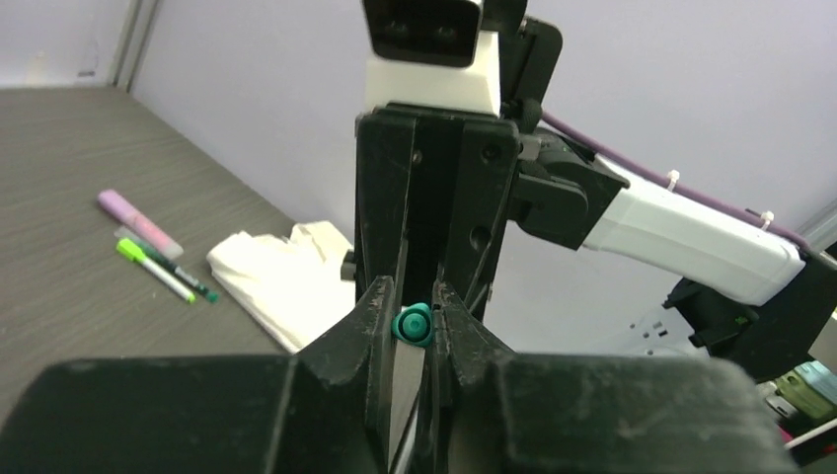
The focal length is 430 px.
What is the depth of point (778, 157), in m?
0.57
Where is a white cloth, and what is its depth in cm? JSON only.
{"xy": [277, 274], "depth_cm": 56.7}
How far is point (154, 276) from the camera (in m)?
0.49
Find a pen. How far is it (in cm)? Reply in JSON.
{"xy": [129, 249], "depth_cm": 48.2}
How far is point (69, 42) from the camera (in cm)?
63.4
